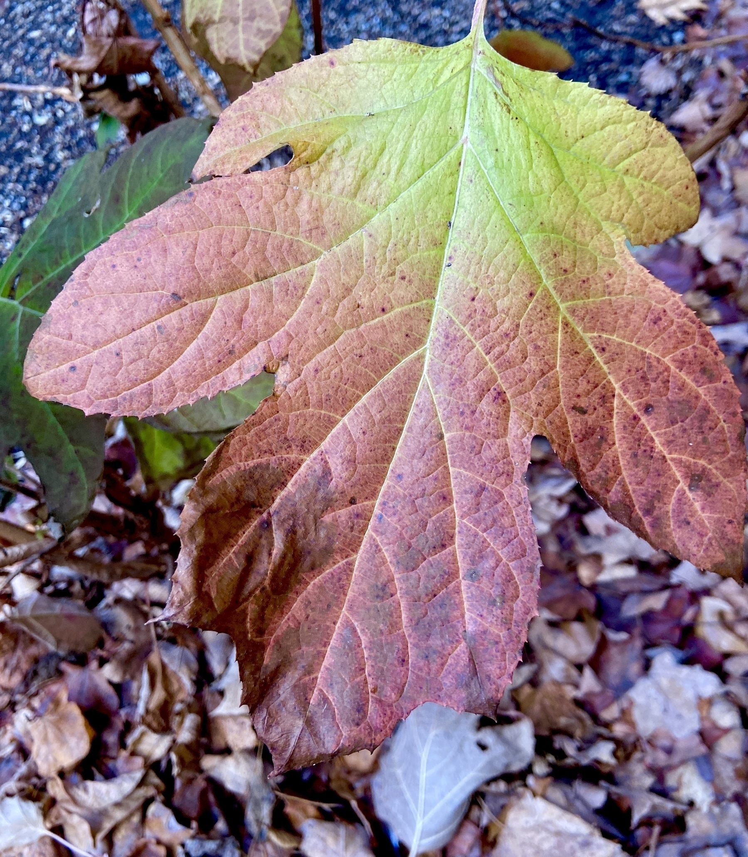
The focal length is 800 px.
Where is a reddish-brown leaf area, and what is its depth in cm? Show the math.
Position in the image: (406, 370)
Edge pixels: (278, 766), (514, 67)
Size in the image = sqrt((514 - 278)^2 + (766 - 67)^2) = 738 px
Real size ≈ 20.9 cm
Distance = focal length * real size / size in the image = 800 * 20.9 / 738 = 22.7 cm
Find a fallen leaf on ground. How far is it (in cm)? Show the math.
Position in the image: (442, 771)
Edge pixels: (382, 818), (527, 720)
Size in the image = sqrt((527 - 382)^2 + (818 - 720)^2) = 175 px
Real size ≈ 7.6 cm
Distance = focal length * real size / size in the image = 800 * 7.6 / 175 = 34.7 cm
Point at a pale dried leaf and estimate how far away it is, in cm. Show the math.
Position in the image: (671, 697)
Edge pixels: (634, 722), (713, 673)
Size in the image = sqrt((713 - 634)^2 + (722 - 673)^2) = 93 px
Real size ≈ 4.3 cm
Distance = focal length * real size / size in the image = 800 * 4.3 / 93 = 37.0 cm
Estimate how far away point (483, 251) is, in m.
0.234
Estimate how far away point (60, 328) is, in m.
0.217
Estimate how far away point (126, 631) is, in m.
0.414
